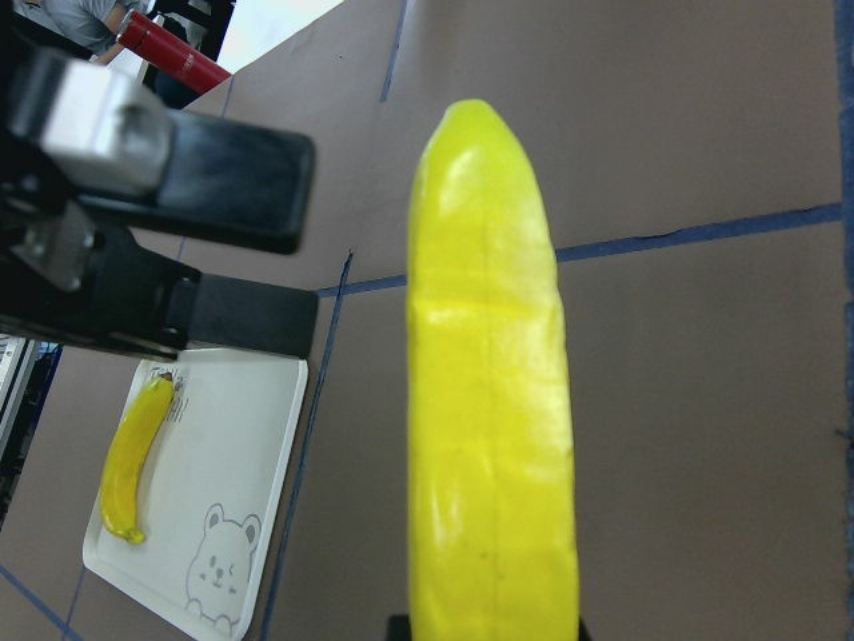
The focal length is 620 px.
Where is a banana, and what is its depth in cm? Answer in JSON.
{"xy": [150, 407], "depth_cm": 72.7}
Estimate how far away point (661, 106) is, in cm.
39.6
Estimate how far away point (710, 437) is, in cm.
31.2
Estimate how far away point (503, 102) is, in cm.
50.3
